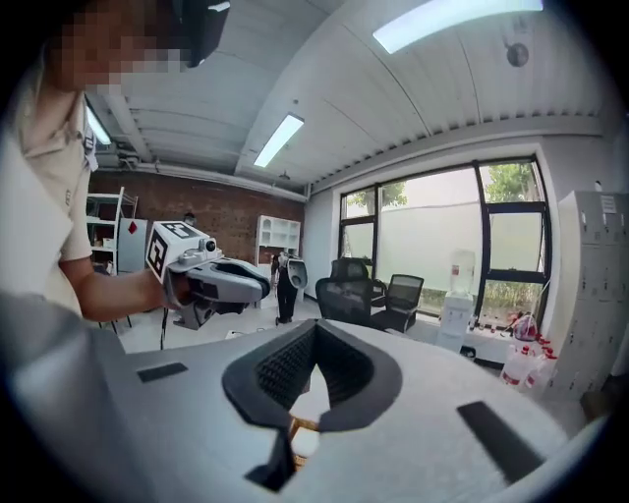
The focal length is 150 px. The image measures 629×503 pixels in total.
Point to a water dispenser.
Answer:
(457,286)

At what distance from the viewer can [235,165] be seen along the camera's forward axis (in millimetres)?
2651

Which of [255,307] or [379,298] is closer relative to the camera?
[379,298]

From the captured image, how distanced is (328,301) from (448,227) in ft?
6.802

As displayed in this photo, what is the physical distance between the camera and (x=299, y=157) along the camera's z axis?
2521 millimetres

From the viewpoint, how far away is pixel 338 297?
107.7 centimetres

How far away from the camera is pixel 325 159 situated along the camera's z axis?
254.8cm

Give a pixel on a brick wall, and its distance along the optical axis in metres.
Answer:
(198, 207), 2.504 metres

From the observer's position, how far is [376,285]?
7.862ft

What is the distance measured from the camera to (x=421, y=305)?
1.977m

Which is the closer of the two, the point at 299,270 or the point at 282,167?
the point at 299,270

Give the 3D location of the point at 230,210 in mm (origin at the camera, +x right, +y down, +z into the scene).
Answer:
(-1930, -769, 2919)

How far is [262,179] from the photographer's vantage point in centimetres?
331.5

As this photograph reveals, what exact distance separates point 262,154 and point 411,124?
207.6 cm

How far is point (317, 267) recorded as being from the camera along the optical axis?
349.8cm

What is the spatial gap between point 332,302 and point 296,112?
2.158 meters

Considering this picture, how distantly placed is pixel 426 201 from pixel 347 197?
1.740 m

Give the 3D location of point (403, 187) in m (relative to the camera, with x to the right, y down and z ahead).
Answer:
(1.504, -1.043, 2.322)

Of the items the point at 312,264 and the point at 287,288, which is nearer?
the point at 287,288
